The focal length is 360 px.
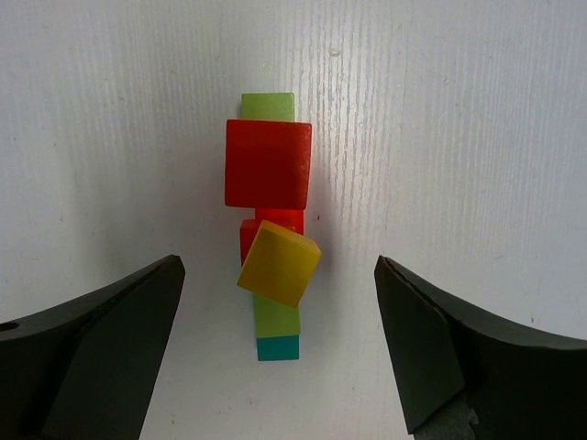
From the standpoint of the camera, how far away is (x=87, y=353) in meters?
0.082

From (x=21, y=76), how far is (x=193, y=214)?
11.0 cm

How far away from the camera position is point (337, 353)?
0.230 m

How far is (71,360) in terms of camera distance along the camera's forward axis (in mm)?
76

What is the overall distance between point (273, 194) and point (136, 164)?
4.86 inches

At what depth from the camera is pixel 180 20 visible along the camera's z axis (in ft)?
0.591

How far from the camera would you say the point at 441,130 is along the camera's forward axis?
20.1 cm

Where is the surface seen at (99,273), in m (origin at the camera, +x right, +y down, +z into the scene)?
(-0.113, 0.028, 0.208)

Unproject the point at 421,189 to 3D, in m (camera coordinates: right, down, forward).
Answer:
(0.074, -0.021, 0.208)

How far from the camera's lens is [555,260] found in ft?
0.732

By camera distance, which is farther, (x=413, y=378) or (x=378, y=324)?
(x=378, y=324)

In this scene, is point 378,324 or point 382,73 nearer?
point 382,73

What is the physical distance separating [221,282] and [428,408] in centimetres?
14.4

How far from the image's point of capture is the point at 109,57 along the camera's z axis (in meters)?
0.182

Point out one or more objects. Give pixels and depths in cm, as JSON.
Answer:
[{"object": "wood block tower", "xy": [270, 225], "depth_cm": 14.4}, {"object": "yellow cube", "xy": [278, 264], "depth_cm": 13.6}, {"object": "teal block", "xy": [277, 348], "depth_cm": 21.2}]

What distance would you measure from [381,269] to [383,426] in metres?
0.160

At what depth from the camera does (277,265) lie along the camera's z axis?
0.447 feet

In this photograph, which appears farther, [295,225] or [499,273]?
[499,273]
